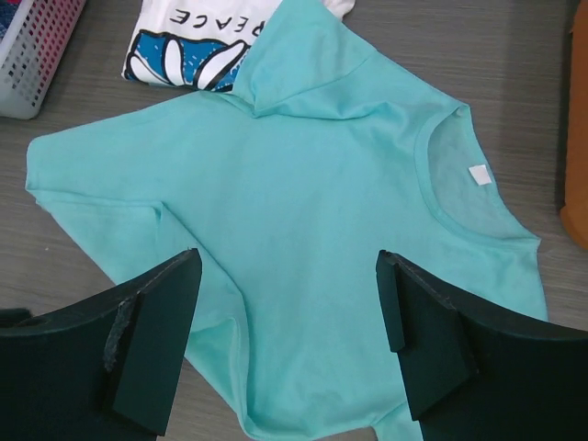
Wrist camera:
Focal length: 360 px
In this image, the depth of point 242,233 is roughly 428 mm.
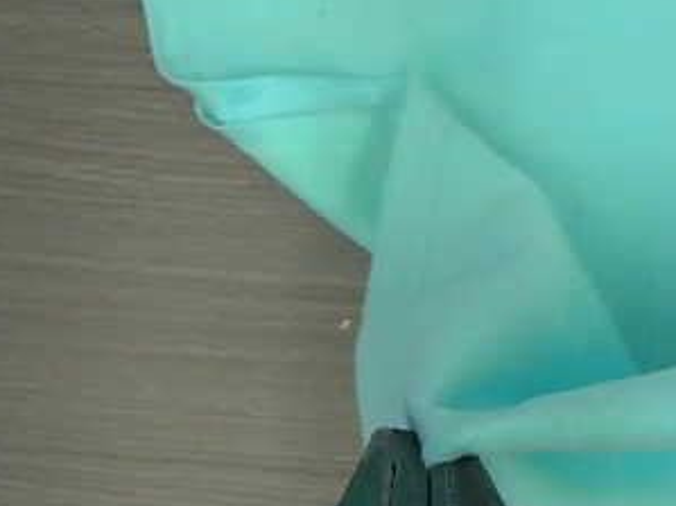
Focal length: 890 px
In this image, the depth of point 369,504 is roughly 103 mm.
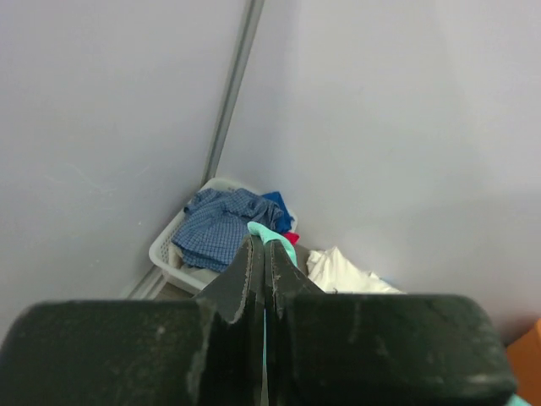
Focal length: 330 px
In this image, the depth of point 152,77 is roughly 459 mm.
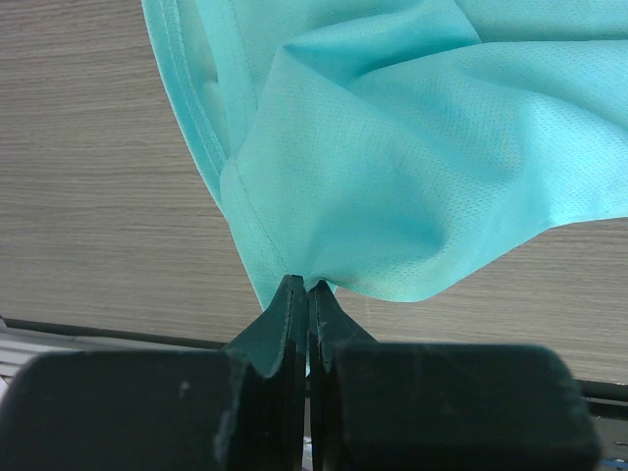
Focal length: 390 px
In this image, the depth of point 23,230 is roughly 292 mm.
